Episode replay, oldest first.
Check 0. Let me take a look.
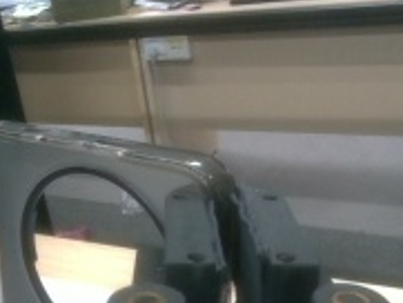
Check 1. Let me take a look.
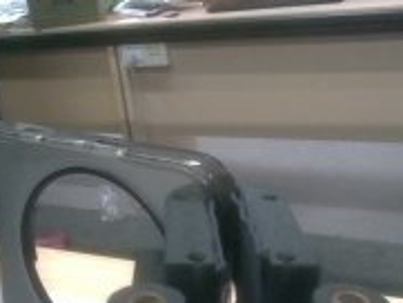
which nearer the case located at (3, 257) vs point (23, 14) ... the case located at (3, 257)
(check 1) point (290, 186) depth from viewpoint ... 6.8 ft
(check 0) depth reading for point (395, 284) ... 4.7 ft
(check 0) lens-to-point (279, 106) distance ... 5.5 ft
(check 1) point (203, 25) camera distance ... 5.0 ft
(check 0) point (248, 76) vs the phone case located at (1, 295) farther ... point (248, 76)
